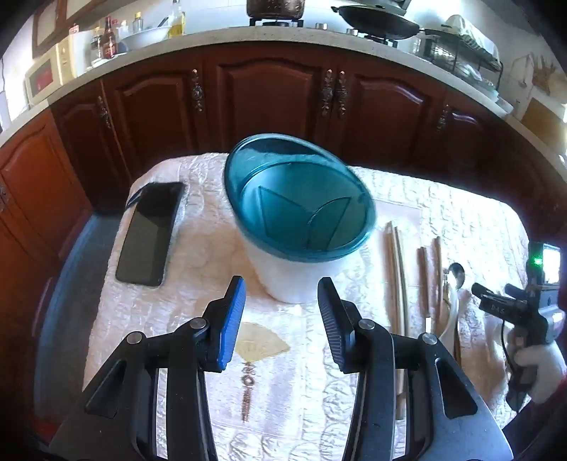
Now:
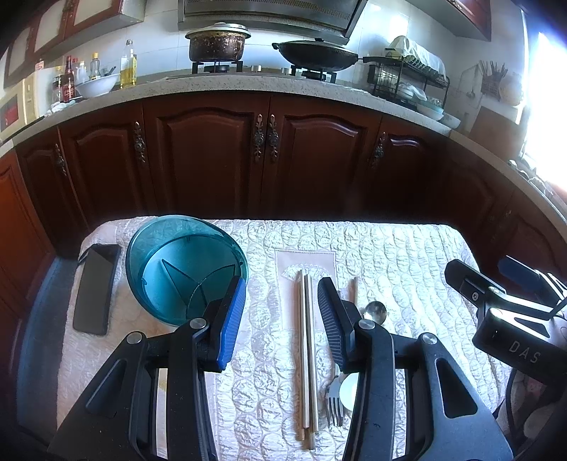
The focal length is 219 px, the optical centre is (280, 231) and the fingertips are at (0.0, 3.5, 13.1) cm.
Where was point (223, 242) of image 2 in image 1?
[336, 171]
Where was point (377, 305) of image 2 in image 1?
[458, 267]
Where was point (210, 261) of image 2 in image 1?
[320, 192]
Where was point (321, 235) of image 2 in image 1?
[409, 189]
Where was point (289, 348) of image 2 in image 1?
[384, 303]
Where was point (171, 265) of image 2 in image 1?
[272, 191]
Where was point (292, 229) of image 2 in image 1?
[382, 179]
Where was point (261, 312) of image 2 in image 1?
[355, 262]
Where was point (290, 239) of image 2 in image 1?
[381, 188]
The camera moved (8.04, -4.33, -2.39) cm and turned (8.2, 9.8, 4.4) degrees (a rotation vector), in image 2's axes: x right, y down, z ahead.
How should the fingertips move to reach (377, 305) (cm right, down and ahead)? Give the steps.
Match in image 1: (458, 267)
Lens distortion: too large to triangulate
Depth ≈ 30.8 cm
Right of the camera ≈ 15.4 cm
Down from the camera ≈ 11.7 cm
Offset = (right, down, depth) - fingertips = (15.4, 11.7, 30.8) - (0.0, 3.5, 13.1) = (15.4, 8.2, 17.7) cm
Would closing now pinch that exact spot? no
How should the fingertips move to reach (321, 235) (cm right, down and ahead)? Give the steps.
Match in image 1: (409, 189)
Lens distortion: too large to triangulate
Depth ≈ 36.9 cm
Right of the camera ≈ 7.1 cm
Down from the camera ≈ 0.6 cm
Offset = (right, down, depth) - fingertips = (7.1, 0.6, 36.9) - (0.0, 3.5, 13.1) = (7.1, -2.9, 23.8) cm
Would closing now pinch that exact spot? no
